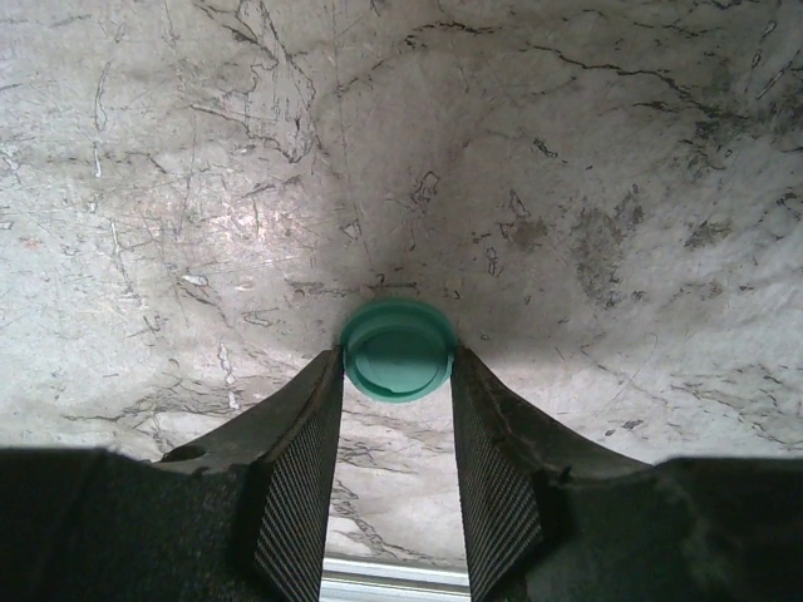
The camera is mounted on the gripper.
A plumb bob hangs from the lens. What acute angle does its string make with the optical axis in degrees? 32 deg
